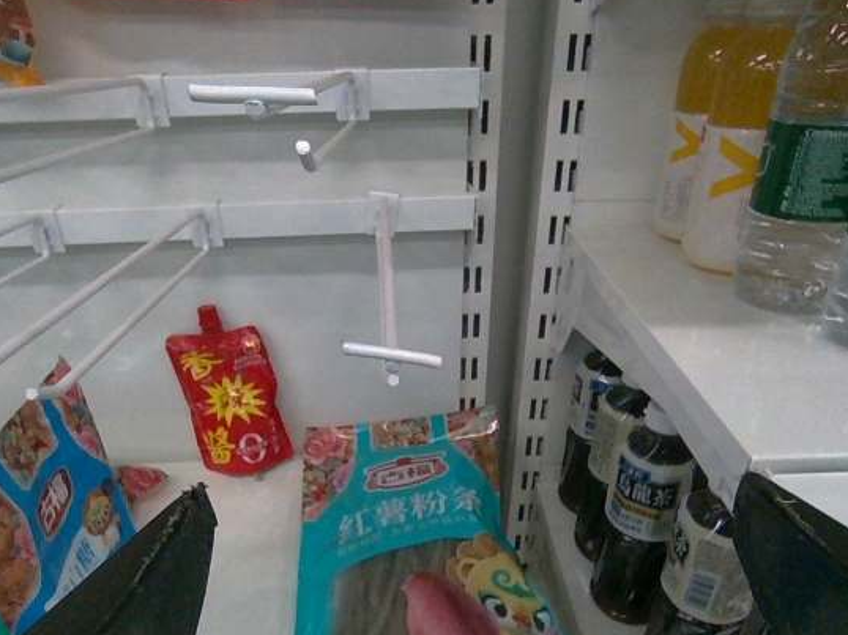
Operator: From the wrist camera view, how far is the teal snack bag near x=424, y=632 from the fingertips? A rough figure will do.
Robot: 36 centimeters
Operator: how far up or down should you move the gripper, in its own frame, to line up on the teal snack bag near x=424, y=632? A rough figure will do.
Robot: 30 centimeters down
